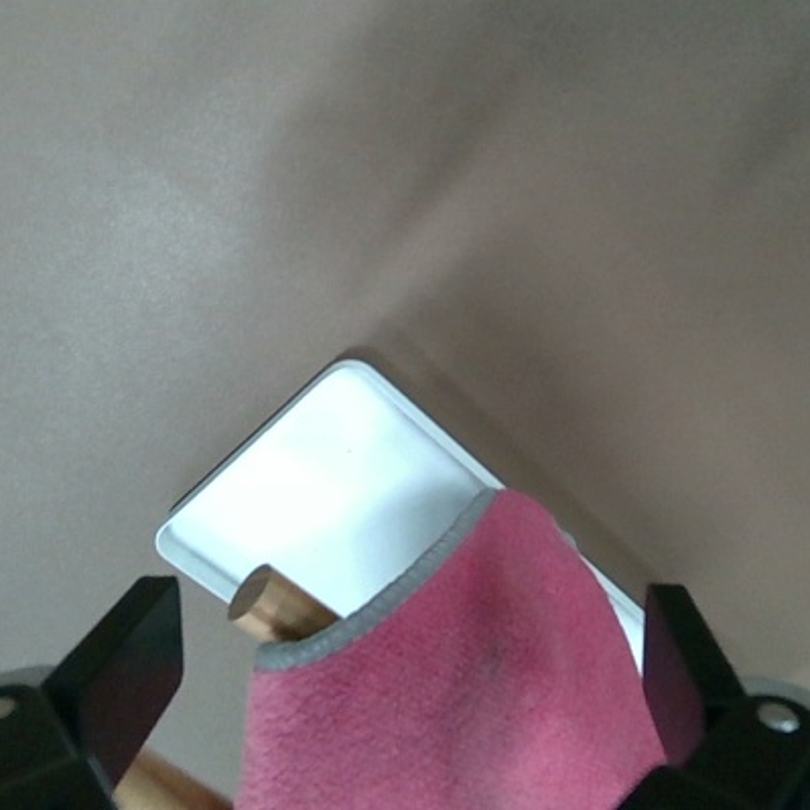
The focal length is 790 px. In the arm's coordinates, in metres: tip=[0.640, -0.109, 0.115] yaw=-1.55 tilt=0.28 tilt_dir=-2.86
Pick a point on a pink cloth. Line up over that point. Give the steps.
Pink cloth: pixel (482, 693)
Spot straight below the gripper: (412, 592)
Gap right in the image ≈ 0.015 m
Gap up in the image ≈ -0.023 m
Image right, in the arm's axes = (cos(yaw), sin(yaw)) = (cos(-1.55), sin(-1.55)) = (0.021, -1.000)
Image up, in the arm's axes = (-sin(yaw), cos(yaw)) = (1.000, 0.021)
Move = gap right × image right + gap up × image up = 0.015 × (0.021, -1.000) + (-0.023) × (1.000, 0.021) = (-0.023, -0.015) m
New position = tip + move = (0.640, -0.109) + (-0.023, -0.015) = (0.617, -0.124) m
Length of the move = √((-0.023)² + (-0.015)²) = 0.027 m
Lined up before moving (within 0.02 m)? 0.027 ≥ 0.02, so no
